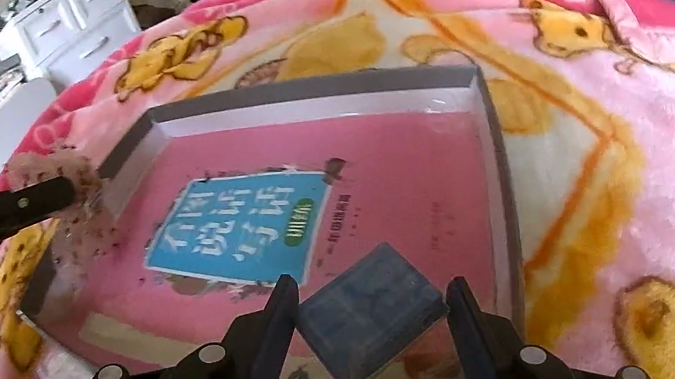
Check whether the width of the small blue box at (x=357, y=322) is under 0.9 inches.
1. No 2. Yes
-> 1
